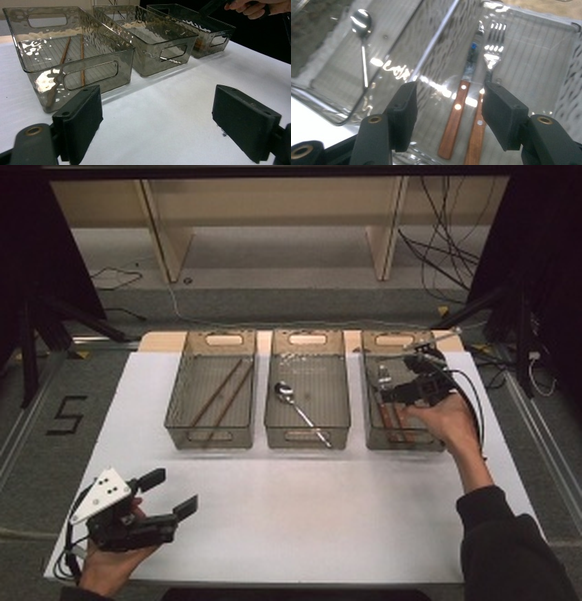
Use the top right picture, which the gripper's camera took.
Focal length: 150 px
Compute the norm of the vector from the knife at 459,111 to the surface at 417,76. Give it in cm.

8.3 cm.

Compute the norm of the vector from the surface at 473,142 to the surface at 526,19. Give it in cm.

20.3 cm.

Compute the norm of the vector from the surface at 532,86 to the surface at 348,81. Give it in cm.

27.0 cm.

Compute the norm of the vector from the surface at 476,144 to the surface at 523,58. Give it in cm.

13.7 cm.

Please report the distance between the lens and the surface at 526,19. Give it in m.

0.231 m.

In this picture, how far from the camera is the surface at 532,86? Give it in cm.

19.6 cm.

